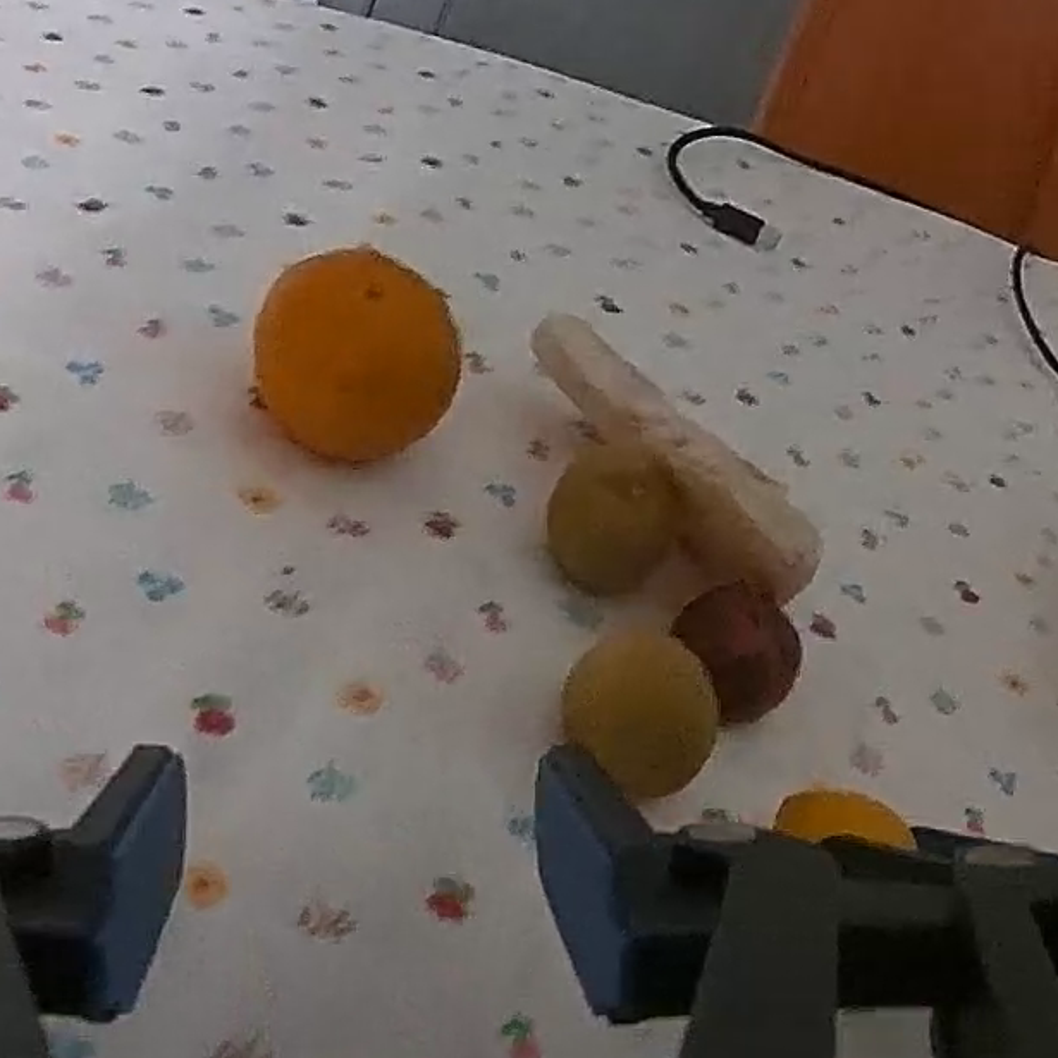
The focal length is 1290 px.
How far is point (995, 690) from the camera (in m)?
0.271
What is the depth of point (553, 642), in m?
0.237
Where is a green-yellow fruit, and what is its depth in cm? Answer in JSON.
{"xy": [642, 716], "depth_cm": 20.4}
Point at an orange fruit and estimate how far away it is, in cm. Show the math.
Pixel: (356, 336)
Opposite edges: (264, 306), (446, 408)
Size in pixels = √((446 - 264)² + (408 - 306)²) = 209 px
Physical size ≈ 4.1 cm
Depth = focal length · physical size / size in pixels = 1290 · 4.1 / 209 = 25.3 cm
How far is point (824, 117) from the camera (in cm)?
67.5
